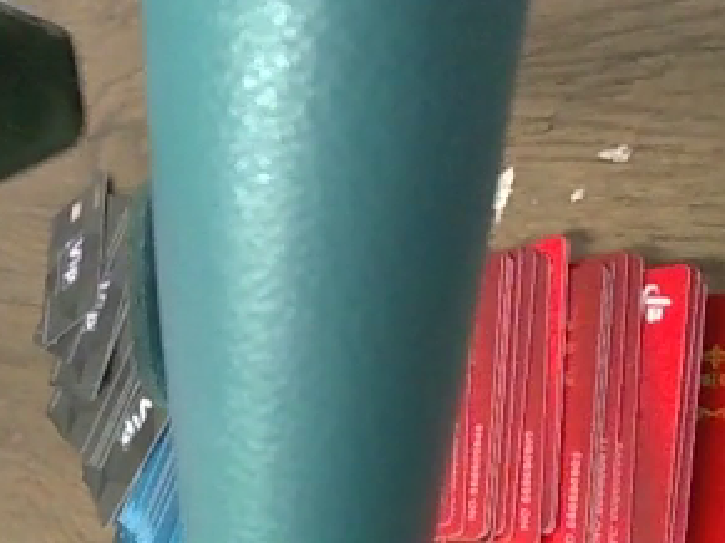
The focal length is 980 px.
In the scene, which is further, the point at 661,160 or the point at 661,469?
the point at 661,160

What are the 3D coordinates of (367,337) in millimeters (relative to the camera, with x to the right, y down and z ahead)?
(0, 3, 44)

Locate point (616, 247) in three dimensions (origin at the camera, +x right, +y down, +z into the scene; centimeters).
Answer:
(7.3, -0.6, 28.8)

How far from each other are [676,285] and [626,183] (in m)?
0.05

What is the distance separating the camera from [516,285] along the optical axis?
0.953 feet

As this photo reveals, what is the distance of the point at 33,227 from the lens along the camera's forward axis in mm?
545

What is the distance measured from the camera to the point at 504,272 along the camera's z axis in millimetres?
296

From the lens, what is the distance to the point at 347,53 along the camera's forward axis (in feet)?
0.13

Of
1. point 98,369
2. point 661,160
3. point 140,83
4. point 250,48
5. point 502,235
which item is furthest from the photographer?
point 140,83

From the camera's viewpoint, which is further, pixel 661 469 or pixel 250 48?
pixel 661 469

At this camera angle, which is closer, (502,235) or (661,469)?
(661,469)

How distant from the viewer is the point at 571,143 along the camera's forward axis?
0.31m

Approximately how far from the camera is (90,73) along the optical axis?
56.2 centimetres

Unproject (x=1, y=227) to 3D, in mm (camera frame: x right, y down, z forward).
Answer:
(-219, -26, 574)

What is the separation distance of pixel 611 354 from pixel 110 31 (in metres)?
0.40

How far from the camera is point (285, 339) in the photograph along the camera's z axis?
43 millimetres

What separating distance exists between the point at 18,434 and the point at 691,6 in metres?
0.36

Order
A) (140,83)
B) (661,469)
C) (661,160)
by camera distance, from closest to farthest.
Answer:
1. (661,469)
2. (661,160)
3. (140,83)

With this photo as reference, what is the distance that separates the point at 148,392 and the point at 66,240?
0.15 metres

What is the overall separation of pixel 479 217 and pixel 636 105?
0.27m

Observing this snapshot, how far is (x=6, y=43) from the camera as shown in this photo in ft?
0.39

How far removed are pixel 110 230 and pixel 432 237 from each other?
1.483 ft

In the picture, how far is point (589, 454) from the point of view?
0.844 ft
